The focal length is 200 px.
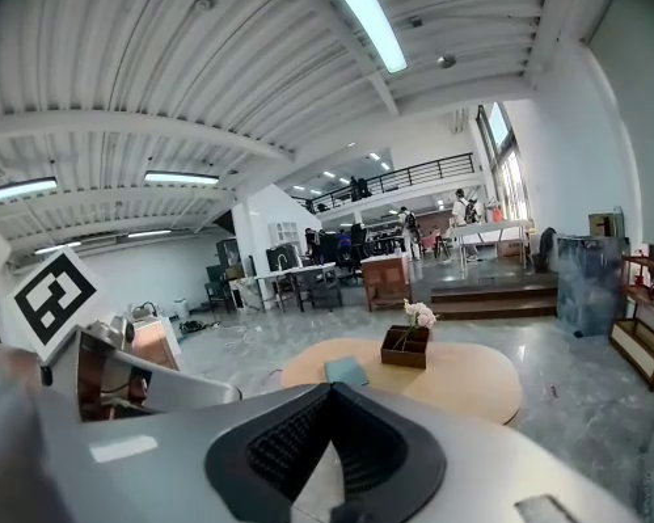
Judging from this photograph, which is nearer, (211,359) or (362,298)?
(211,359)

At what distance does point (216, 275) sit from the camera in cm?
514.8

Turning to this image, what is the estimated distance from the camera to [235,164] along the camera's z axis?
122.62 inches

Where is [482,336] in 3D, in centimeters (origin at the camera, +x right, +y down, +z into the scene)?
(139.0, 63.0, 139.0)

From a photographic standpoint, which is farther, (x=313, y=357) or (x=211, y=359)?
(x=211, y=359)

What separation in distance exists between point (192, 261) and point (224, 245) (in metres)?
1.152

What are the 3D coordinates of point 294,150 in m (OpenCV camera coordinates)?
(-0.576, -1.969, 3.284)

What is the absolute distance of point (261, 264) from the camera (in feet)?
14.661

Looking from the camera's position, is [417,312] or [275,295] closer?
[417,312]

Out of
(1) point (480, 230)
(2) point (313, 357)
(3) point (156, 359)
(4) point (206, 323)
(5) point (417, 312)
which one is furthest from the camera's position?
(4) point (206, 323)

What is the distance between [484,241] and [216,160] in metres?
4.542

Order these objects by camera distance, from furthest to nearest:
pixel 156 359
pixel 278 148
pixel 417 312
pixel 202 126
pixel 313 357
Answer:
pixel 278 148 → pixel 202 126 → pixel 156 359 → pixel 313 357 → pixel 417 312

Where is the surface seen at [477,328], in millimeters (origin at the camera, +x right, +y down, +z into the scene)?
(1456, 610, 1544)

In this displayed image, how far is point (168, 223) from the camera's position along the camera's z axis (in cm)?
445.3

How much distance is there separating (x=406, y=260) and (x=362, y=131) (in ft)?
6.401

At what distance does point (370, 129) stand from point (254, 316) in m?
3.829

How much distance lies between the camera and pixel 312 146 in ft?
10.177

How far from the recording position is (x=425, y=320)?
0.687m

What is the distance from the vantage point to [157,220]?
4199 mm

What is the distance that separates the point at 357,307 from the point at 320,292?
2.599 ft

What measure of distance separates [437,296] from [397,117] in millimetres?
2444

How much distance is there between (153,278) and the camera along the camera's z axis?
14.512ft

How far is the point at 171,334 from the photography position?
2349 mm
